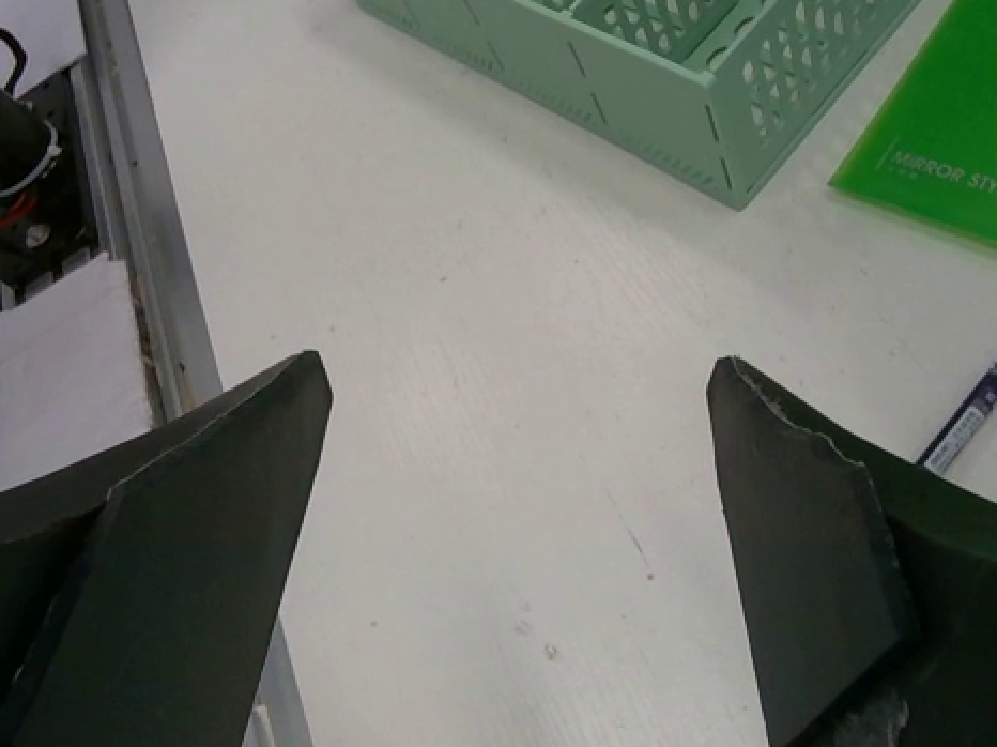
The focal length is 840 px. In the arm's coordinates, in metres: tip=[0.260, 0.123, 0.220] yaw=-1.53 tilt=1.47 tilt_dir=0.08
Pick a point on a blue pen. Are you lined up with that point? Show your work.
Blue pen: at (972, 412)
Going straight down, the gripper lands at: (702, 612)
Error right in the image ≈ 0.109 m
Error up in the image ≈ 0.064 m
Image right, in the arm's axes = (cos(yaw), sin(yaw)) = (cos(-1.53), sin(-1.53)) = (0.041, -0.999)
Image up, in the arm's axes = (-sin(yaw), cos(yaw)) = (0.999, 0.041)
Move = error right × image right + error up × image up = 0.109 × (0.041, -0.999) + 0.064 × (0.999, 0.041) = (0.068, -0.106) m
Target = tip + move = (0.260, 0.123) + (0.068, -0.106) = (0.328, 0.017) m
Length of the move = √(0.068² + (-0.106)²) = 0.126 m
Lined up (within 0.02 m)? 0.126 ≥ 0.02, so no
